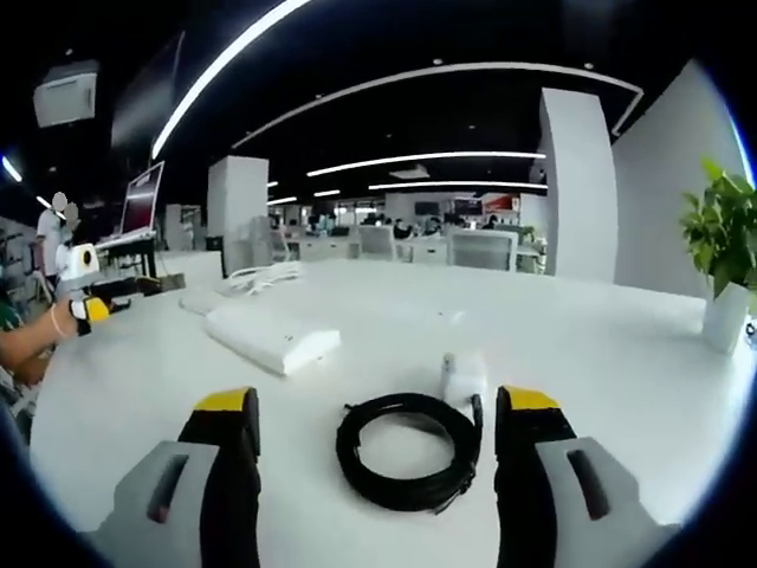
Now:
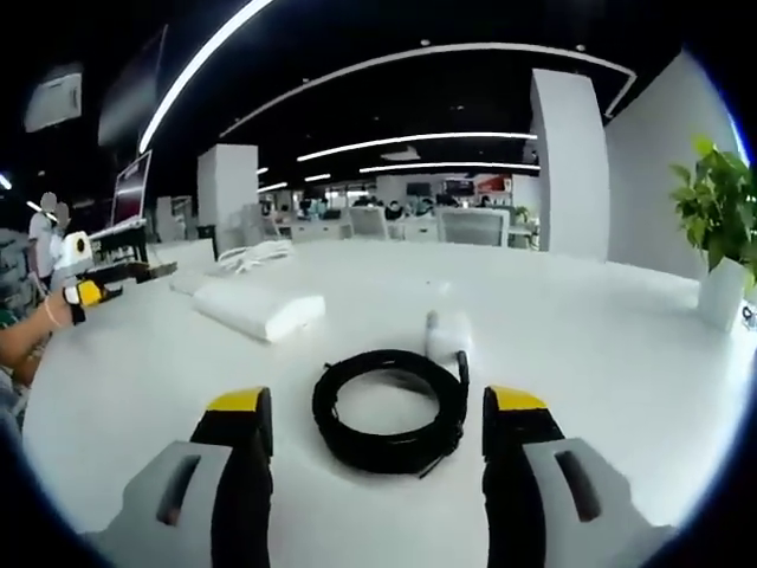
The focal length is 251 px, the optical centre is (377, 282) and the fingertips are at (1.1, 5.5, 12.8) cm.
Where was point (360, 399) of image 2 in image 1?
[380, 440]
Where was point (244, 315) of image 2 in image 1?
[258, 344]
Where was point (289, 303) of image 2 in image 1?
[306, 336]
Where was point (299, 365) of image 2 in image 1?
[315, 401]
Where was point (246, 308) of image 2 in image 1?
[260, 337]
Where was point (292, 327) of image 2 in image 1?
[307, 359]
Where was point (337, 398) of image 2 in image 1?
[360, 441]
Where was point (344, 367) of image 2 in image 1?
[364, 409]
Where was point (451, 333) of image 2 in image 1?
[467, 377]
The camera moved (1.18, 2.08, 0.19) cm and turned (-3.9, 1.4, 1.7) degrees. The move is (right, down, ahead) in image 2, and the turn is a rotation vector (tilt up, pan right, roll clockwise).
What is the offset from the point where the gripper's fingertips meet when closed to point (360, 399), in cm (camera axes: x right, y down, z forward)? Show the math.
Same point in image 1: (380, 440)
Lens distortion: too large to triangulate
Depth ≈ 16.3 cm
Right of the camera ≈ -1.2 cm
Down from the camera ≈ 8.2 cm
From the fingertips = (right, down, depth) − fingertips = (-1.2, 8.2, 16.3) − (1.1, 5.5, 12.8) = (-2.3, 2.7, 3.5) cm
Would the fingertips close on that exact spot? no
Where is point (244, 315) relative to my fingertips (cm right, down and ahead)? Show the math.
Same point in image 1: (258, 344)
Lens distortion: too large to triangulate
Depth ≈ 24.6 cm
Right of the camera ≈ -14.6 cm
Down from the camera ≈ 3.6 cm
From the fingertips = (right, down, depth) − fingertips = (-14.6, 3.6, 24.6) − (1.1, 5.5, 12.8) = (-15.7, -1.9, 11.8) cm
Would the fingertips close on that exact spot? no
